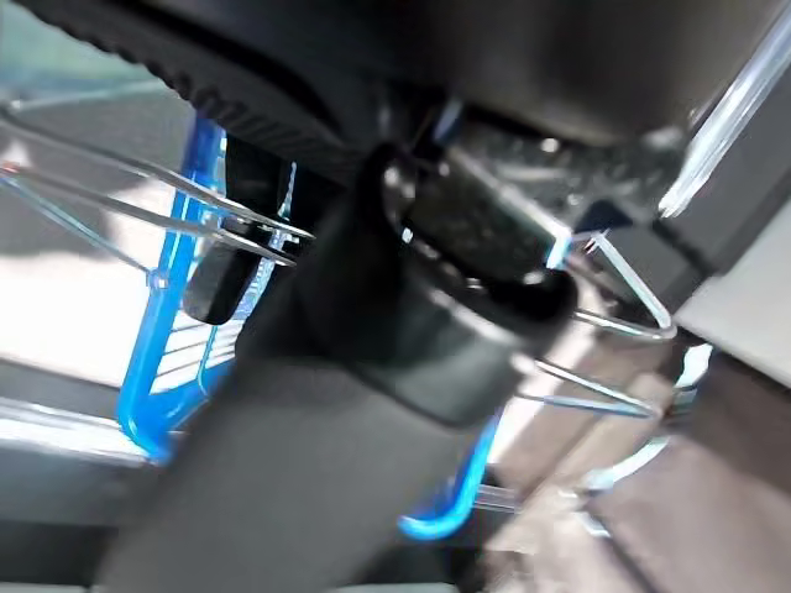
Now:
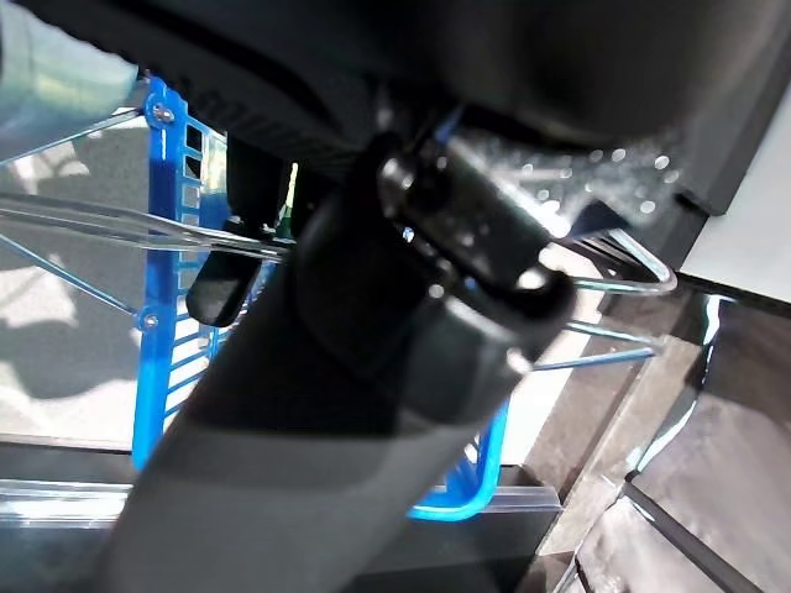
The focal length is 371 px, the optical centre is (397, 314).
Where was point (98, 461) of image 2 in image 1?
[92, 396]
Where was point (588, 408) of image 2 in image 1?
[562, 424]
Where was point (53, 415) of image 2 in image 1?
[55, 345]
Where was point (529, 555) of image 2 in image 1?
[477, 546]
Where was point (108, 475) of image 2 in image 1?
[98, 410]
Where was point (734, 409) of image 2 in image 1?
[697, 451]
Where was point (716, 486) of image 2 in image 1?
[663, 517]
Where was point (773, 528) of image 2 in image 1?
[707, 566]
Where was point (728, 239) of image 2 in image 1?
[730, 295]
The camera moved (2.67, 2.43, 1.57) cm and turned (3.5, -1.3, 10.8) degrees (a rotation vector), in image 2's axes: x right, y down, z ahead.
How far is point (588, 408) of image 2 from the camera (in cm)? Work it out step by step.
Match in image 1: (562, 424)
Lens distortion: small
Corrected for the turn = (562, 424) rotated by (-3.5, 1.3, -10.8) degrees = (596, 415)
Parallax in x = 596 - 588 = 8 px, too small to triangulate
Estimated depth ≈ 90.0 cm
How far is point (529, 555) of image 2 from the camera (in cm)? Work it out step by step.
Match in image 1: (477, 546)
Lens distortion: small
Corrected for the turn = (477, 546) rotated by (-3.5, 1.3, -10.8) degrees = (536, 559)
Parallax in x = 536 - 529 = 7 px, too small to triangulate
Estimated depth ≈ 91.2 cm
